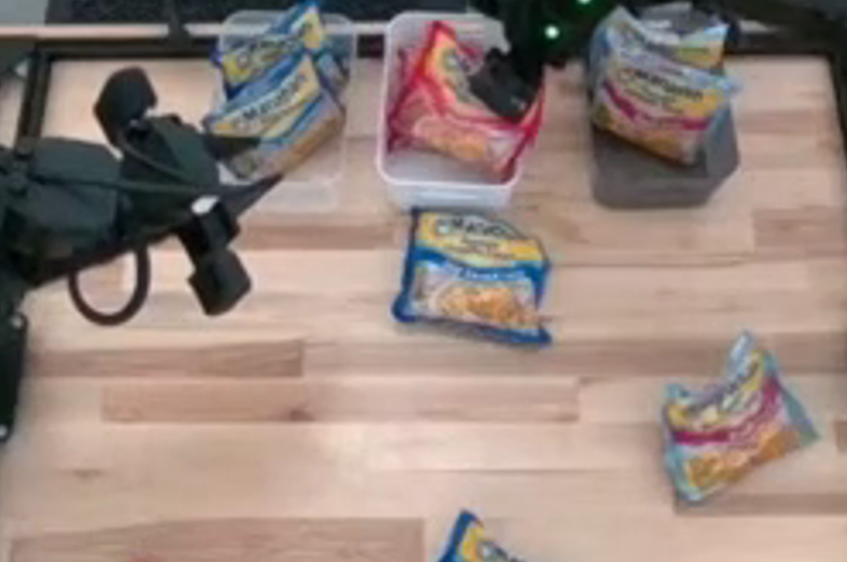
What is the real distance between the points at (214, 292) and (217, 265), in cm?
2.0
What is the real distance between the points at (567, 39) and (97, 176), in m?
0.45
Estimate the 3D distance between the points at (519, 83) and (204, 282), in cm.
34.8
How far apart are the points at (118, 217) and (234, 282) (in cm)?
9.0
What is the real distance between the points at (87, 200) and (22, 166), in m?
0.04
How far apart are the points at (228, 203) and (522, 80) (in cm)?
31.3
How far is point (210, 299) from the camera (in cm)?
76.8
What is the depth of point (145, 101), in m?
0.77
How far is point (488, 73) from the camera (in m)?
0.95
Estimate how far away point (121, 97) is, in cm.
77.2
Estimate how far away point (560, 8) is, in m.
0.93
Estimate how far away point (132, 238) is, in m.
0.74
